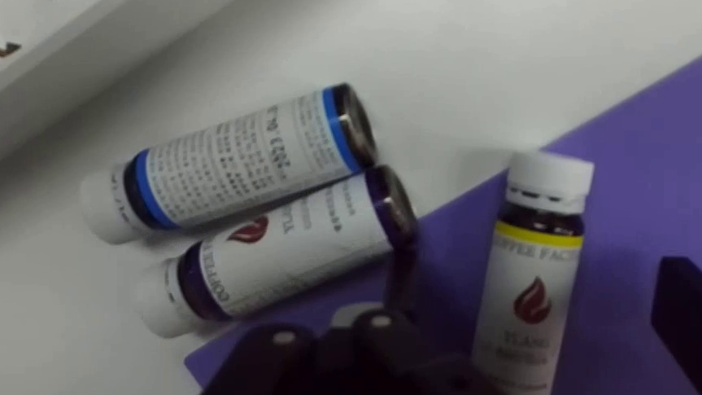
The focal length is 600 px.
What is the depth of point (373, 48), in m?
0.169
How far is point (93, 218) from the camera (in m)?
0.160
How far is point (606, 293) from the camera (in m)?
0.178
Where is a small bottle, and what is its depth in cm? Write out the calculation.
Position in the image: (539, 226)
Opposite edges: (486, 272), (572, 289)
Apparent size = √((572 - 486)² + (289 - 272)²) = 88 px
Physical size ≈ 2.3 cm
Depth = focal length · physical size / apparent size = 600 · 2.3 / 88 = 15.7 cm
